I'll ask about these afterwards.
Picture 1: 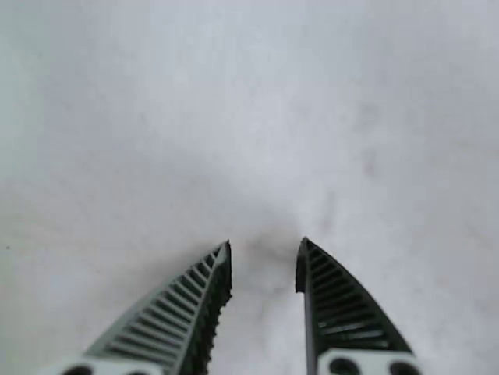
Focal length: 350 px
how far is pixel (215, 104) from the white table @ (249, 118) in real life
~13 mm
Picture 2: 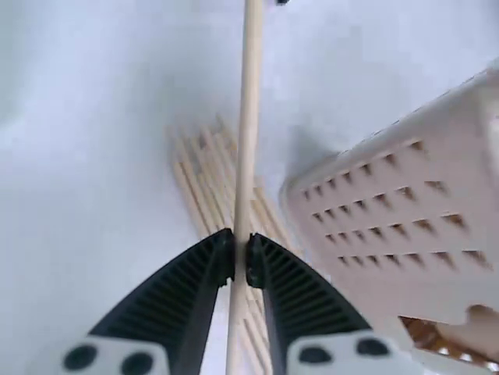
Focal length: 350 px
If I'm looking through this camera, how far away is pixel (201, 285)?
~104 mm
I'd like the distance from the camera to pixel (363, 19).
~295 mm
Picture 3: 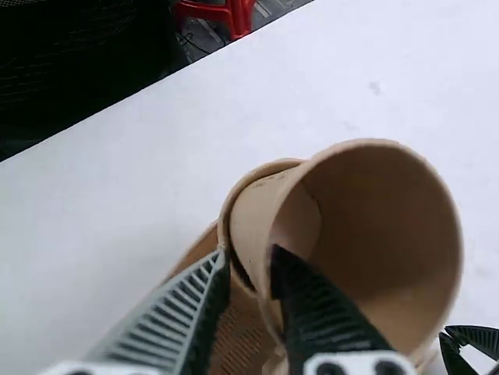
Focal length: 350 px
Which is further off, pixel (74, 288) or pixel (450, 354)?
pixel (74, 288)
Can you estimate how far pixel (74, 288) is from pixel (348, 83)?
~362 mm
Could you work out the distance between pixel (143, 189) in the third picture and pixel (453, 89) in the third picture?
~359 mm
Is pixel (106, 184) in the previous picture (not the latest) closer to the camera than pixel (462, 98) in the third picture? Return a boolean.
true
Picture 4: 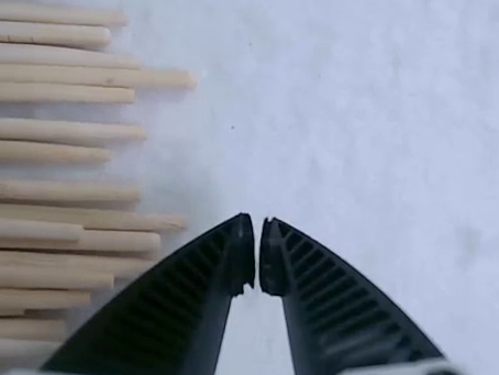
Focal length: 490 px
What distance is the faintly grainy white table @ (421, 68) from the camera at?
~171 mm
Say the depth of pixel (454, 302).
~163 mm
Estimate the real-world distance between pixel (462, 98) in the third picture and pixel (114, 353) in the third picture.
~429 mm
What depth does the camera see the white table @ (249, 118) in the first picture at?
~129 mm
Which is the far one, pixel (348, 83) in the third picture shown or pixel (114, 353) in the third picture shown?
pixel (348, 83) in the third picture shown
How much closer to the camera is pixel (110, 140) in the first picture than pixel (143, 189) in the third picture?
244 mm
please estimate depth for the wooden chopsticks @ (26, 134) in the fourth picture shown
~145 mm
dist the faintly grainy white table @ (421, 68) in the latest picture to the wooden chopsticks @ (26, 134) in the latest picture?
~129 mm
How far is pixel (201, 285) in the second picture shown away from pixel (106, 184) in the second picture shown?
~135 mm
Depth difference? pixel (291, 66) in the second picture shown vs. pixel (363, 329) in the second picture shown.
~180 mm
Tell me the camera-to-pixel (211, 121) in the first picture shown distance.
~129 mm
